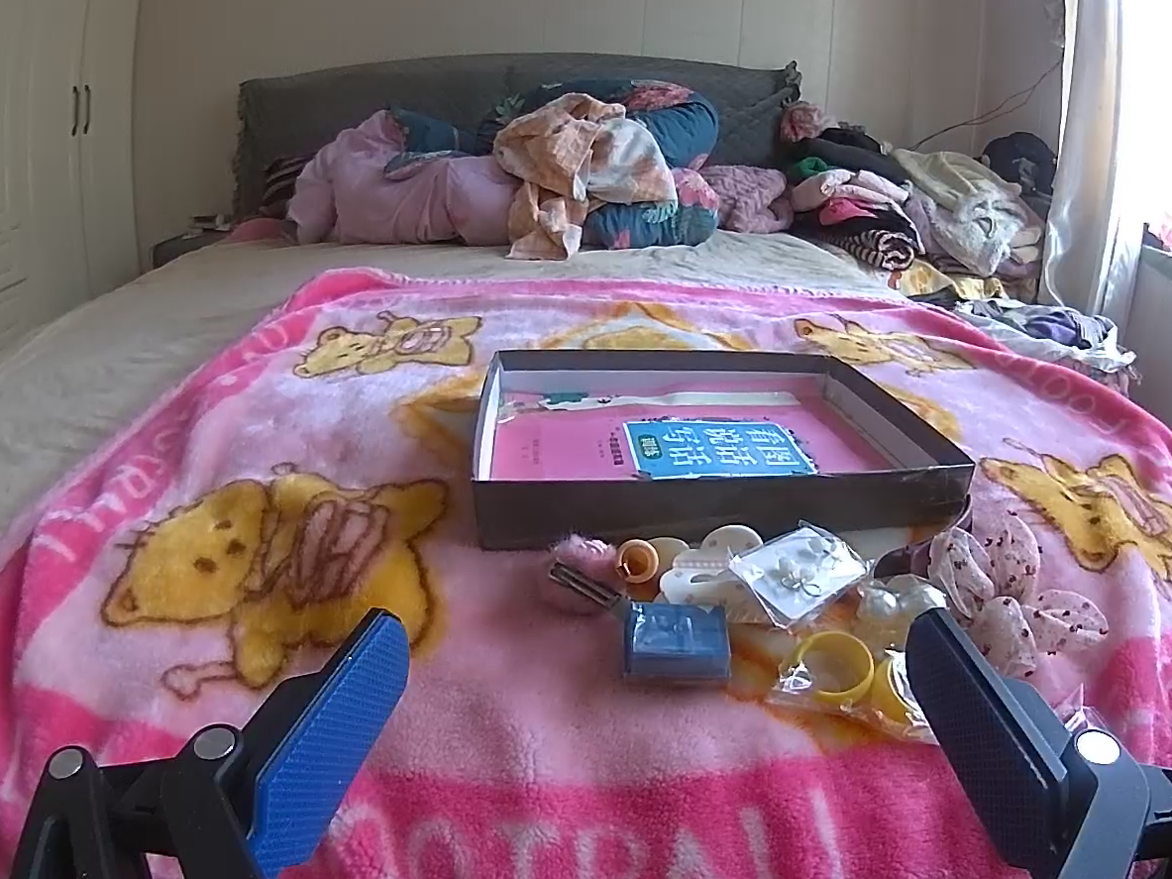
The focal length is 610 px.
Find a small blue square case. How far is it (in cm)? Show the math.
Position in the image: (677, 639)
Edges: (622, 641), (730, 648)
Size in the image = √((730 − 622)² + (648 − 641)²) = 108 px
Actual size ≈ 4.4 cm
Distance from the camera = focal length × actual size / size in the image = 610 × 4.4 / 108 = 24.9 cm
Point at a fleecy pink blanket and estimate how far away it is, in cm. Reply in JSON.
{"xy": [605, 821], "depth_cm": 18.8}
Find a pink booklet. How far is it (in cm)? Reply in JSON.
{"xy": [704, 446], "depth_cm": 42.6}
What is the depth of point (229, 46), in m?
1.688
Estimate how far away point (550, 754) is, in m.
0.206
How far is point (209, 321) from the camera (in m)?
0.773
